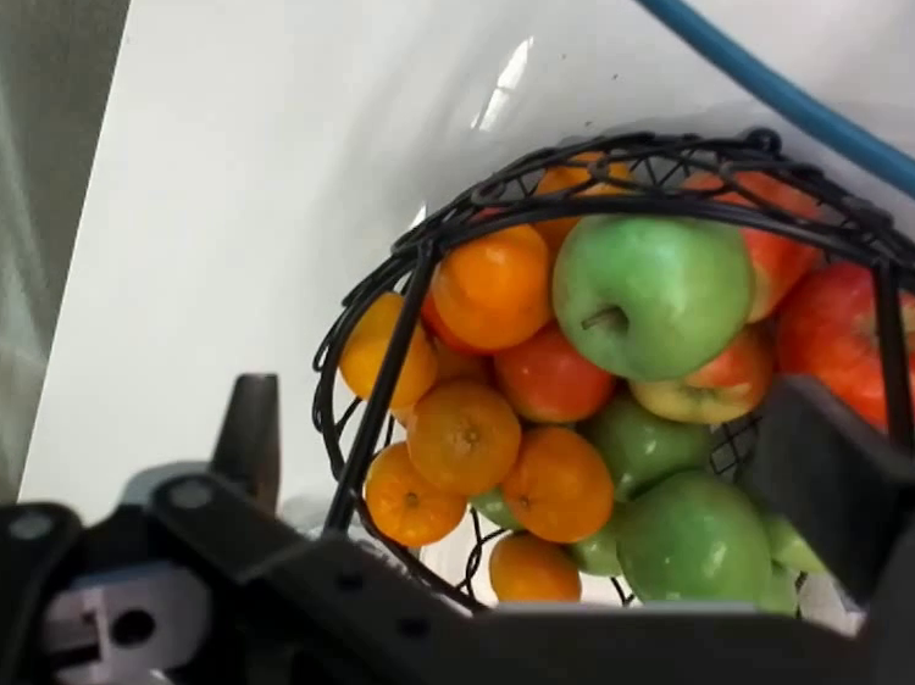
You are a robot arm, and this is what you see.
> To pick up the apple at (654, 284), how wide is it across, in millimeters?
71 mm
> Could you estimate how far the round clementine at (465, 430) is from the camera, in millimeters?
419 mm
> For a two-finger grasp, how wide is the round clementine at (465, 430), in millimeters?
52 mm
